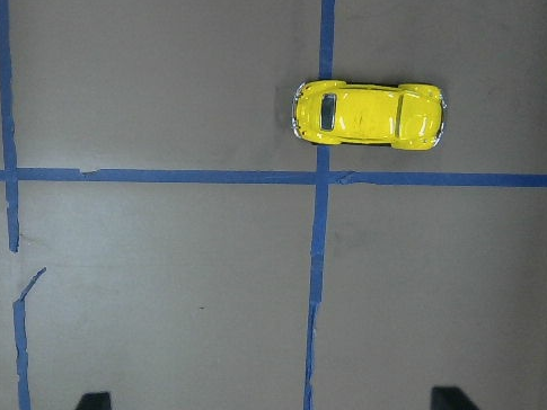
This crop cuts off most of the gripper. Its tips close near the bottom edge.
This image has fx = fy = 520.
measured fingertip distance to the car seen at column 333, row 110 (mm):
257
